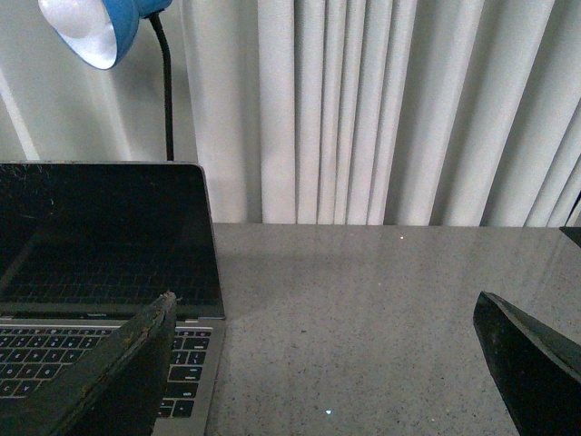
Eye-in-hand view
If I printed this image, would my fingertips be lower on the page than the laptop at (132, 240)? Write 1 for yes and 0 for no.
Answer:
1
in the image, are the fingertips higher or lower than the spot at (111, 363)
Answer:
higher
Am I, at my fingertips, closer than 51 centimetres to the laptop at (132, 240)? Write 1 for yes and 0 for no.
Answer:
1
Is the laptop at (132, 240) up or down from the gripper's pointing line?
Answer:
down
